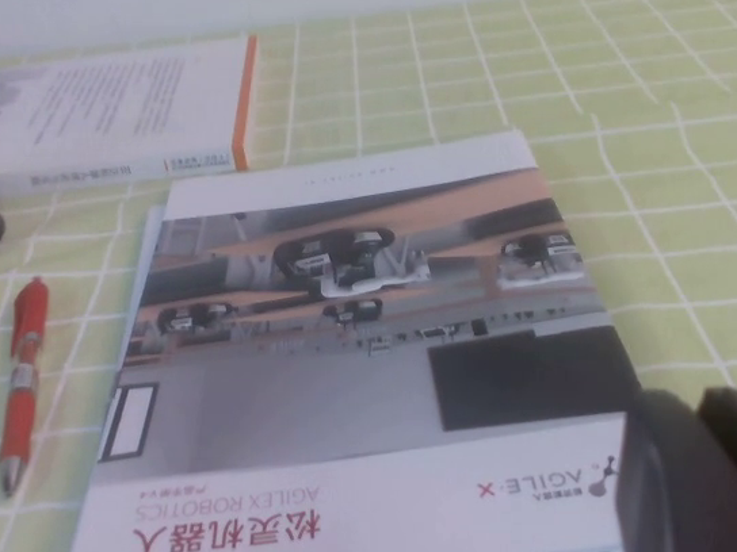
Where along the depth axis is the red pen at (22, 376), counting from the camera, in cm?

36.7 cm

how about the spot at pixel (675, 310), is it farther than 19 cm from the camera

yes

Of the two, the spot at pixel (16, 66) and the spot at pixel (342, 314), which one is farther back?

the spot at pixel (16, 66)

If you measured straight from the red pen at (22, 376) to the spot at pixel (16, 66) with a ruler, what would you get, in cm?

43.5 cm

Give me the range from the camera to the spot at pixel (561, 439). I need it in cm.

30.3 cm

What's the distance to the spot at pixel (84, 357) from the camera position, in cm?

38.6 cm

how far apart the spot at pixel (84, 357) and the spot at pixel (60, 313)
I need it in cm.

4.4 cm

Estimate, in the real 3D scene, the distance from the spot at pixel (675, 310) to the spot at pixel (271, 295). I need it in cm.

18.7 cm

